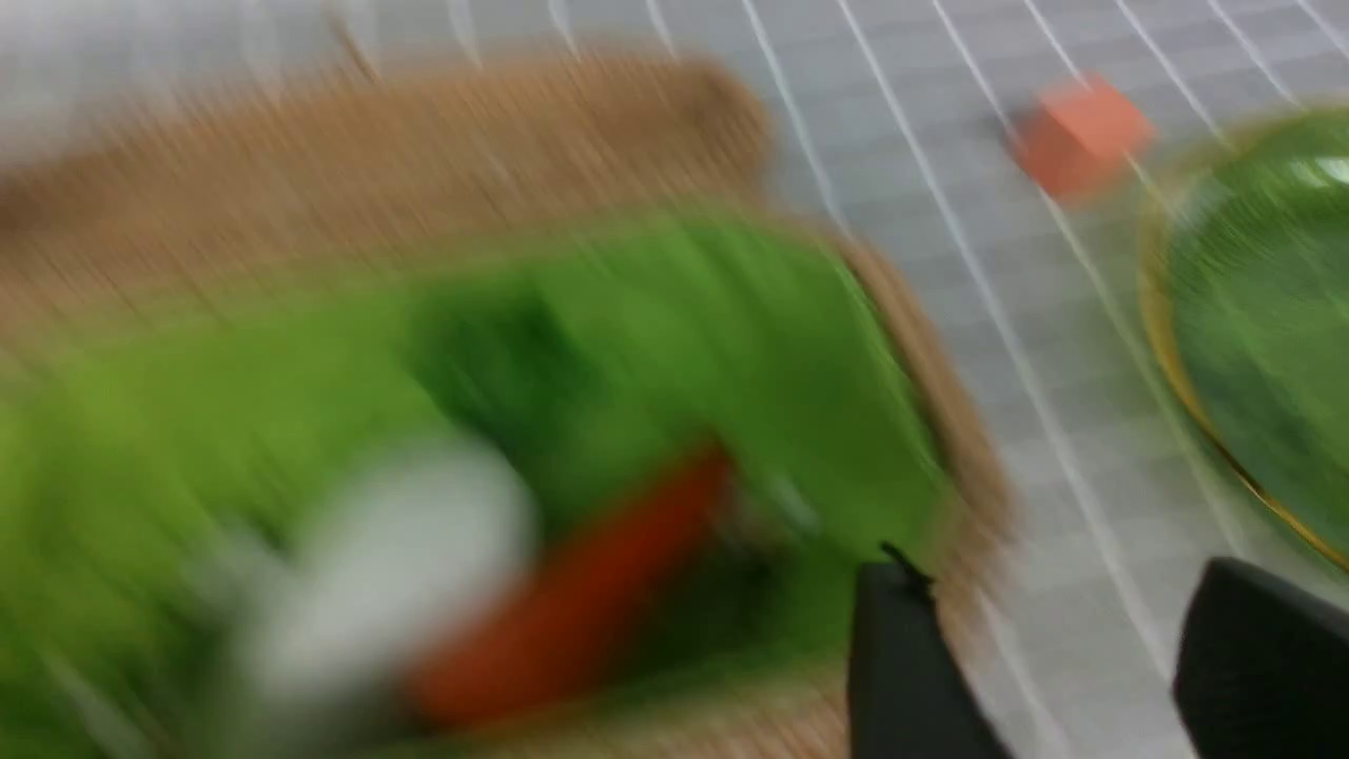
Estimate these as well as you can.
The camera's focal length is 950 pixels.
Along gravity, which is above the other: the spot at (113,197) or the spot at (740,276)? the spot at (740,276)
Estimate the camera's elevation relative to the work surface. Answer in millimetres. 314 millimeters
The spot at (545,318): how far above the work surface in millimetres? 48 millimeters
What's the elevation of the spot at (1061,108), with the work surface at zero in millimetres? 33 millimeters
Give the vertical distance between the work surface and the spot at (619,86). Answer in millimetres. 23 millimeters
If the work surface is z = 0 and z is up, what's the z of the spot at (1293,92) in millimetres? 0 millimeters
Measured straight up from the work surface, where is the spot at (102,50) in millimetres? 0 millimeters
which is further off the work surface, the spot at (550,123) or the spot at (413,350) the spot at (413,350)
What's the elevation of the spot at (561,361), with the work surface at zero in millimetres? 42 millimeters
